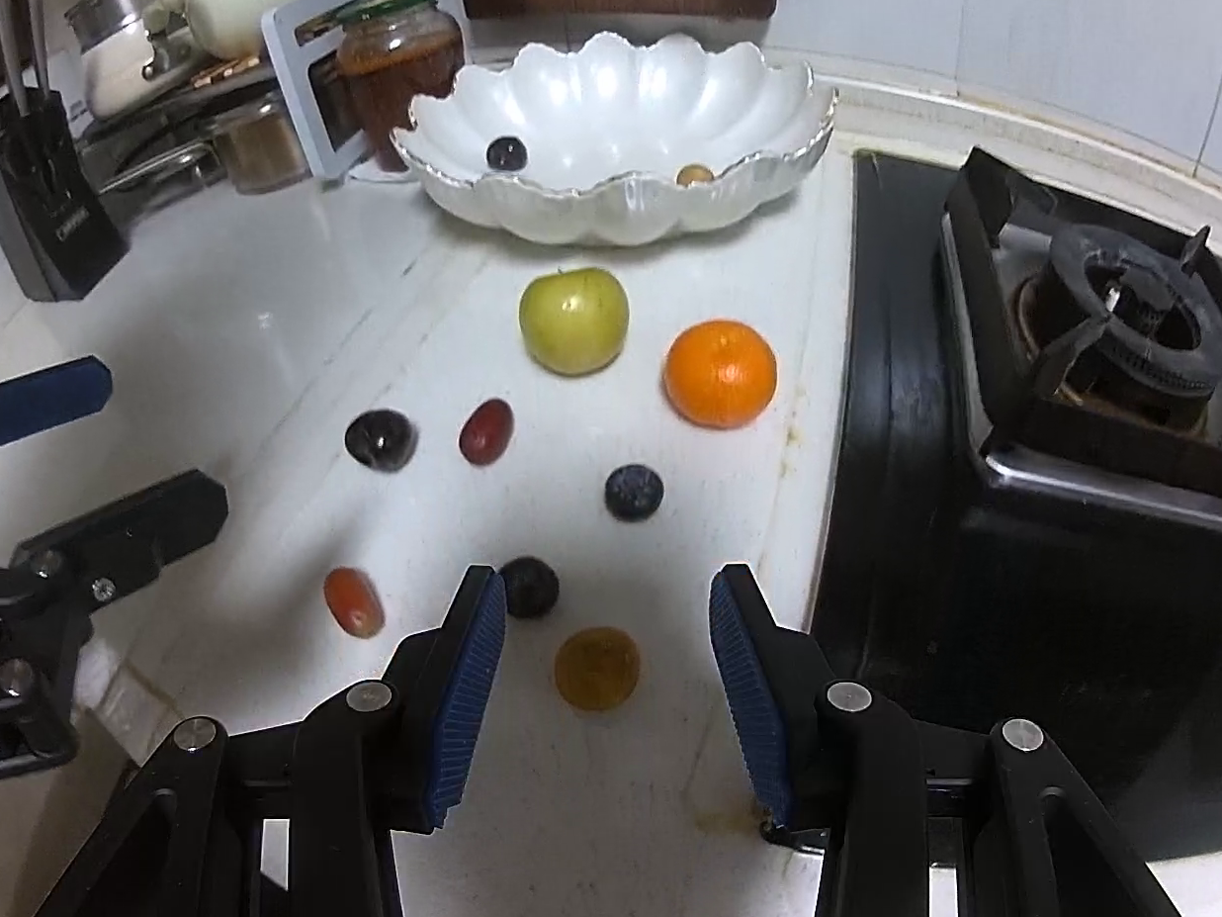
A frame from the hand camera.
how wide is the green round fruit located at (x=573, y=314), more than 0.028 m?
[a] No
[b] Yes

b

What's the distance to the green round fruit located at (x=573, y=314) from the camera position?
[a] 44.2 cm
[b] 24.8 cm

b

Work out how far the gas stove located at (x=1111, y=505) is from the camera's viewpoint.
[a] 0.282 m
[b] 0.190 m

b

